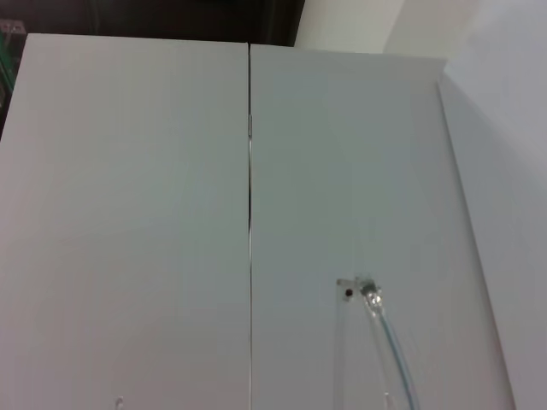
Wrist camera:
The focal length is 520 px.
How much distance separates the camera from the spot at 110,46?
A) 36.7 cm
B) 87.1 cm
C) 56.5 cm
B)

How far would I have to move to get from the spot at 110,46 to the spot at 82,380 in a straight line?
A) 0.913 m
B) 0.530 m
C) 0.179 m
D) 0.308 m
B)

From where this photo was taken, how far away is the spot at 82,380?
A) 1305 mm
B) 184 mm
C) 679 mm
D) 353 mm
C)

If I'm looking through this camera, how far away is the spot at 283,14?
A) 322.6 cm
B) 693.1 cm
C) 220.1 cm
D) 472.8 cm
A)

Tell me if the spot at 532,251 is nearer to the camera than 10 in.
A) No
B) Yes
A)

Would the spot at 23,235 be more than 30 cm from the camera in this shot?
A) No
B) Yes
B)

